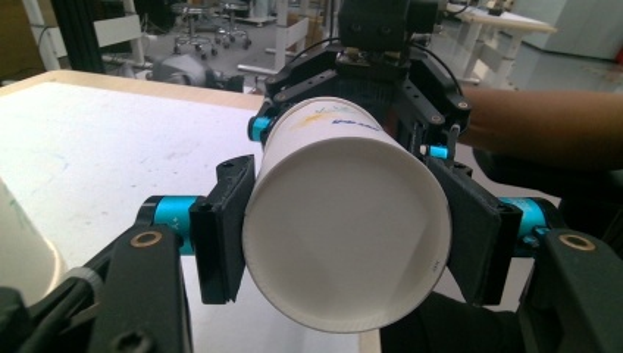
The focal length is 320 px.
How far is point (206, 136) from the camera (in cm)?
41.9
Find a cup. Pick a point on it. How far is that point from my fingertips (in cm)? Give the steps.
Where the fingertips would meet: pixel (338, 197), depth ~ 11.4 cm
Cup: pixel (347, 225), depth ~ 8.2 cm
Ahead = object depth - fingertip depth = 8.2 - 11.4 = -3.2 cm
Right of the fingertips ~ 0.0 cm
Down from the fingertips ~ 0.5 cm
Total distance = sqrt(ahead**2 + right**2 + down**2) = sqrt((-3.2)**2 + 0.0**2 + 0.5**2) = 3.2 cm
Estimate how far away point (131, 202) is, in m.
0.30
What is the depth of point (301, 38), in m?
3.02
